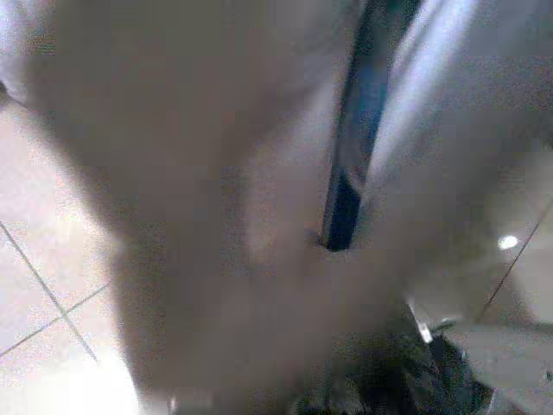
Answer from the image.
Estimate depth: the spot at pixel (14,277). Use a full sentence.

The camera is separated from the spot at pixel (14,277) by 58.5 cm.

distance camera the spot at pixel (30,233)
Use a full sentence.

From the look of it, the spot at pixel (30,233) is 61.4 cm from the camera.

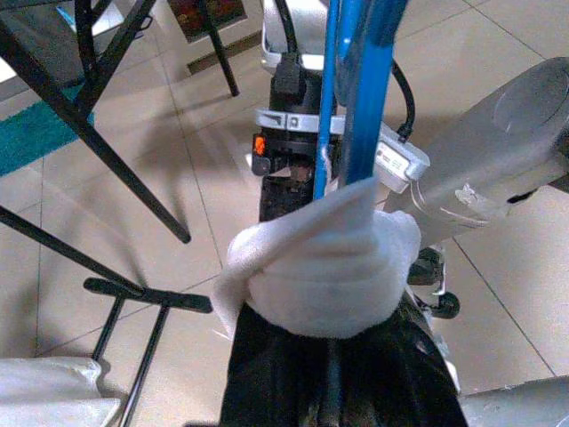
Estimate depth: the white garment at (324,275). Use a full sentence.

The camera is separated from the white garment at (324,275) by 5.9 cm.

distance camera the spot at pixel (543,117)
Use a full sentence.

From the look of it, the spot at pixel (543,117) is 25.9 cm from the camera.

